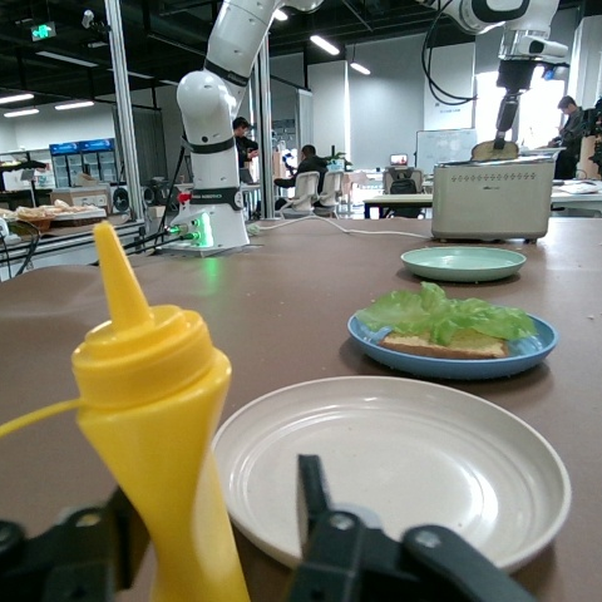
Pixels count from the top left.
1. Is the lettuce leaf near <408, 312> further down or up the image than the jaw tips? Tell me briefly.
In the image, the lettuce leaf near <408, 312> appears further up.
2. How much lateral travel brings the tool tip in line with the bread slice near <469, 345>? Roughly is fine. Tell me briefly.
Close to 204 millimetres to the right.
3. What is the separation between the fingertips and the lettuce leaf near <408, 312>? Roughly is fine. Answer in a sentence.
It's 383 millimetres.
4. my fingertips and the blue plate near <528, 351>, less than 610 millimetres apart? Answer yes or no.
yes
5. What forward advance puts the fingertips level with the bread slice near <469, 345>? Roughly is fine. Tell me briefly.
Estimated 281 millimetres.
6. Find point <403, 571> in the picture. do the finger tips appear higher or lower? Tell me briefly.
In the picture, the finger tips appear higher than point <403, 571>.
